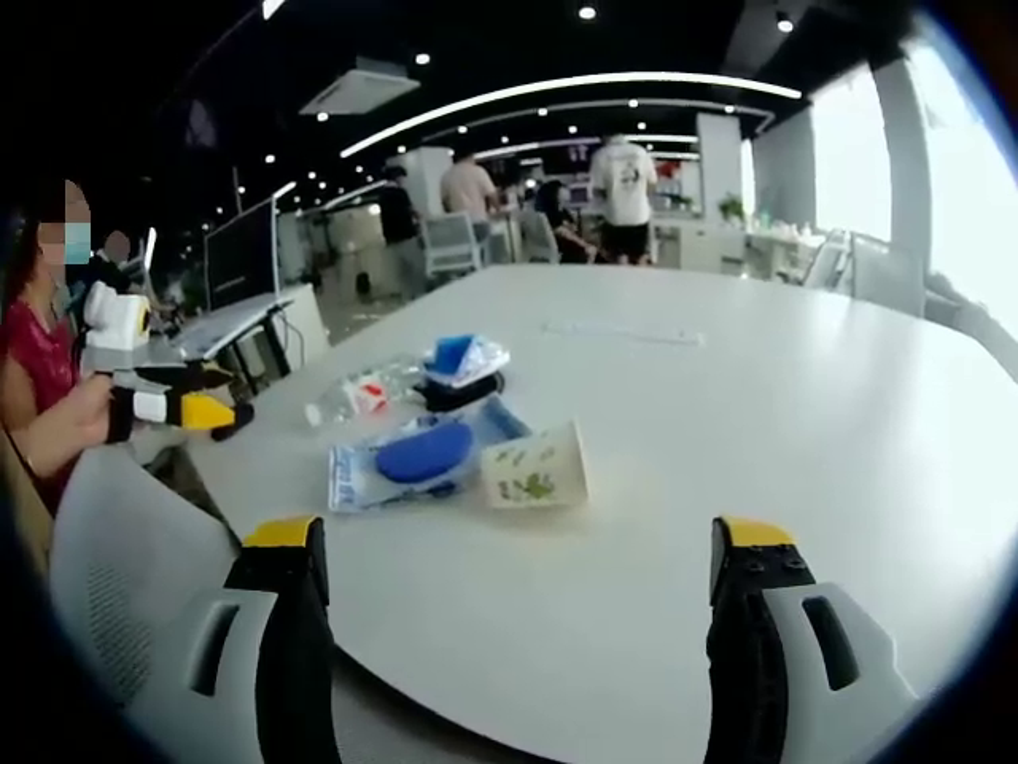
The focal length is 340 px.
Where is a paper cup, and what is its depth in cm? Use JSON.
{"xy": [535, 470], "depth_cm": 24.8}
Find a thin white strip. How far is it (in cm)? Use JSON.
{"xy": [528, 88], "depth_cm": 306.1}
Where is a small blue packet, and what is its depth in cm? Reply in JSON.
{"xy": [358, 489], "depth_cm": 29.8}
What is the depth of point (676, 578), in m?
0.19
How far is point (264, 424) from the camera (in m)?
0.43
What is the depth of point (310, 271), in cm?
440.4
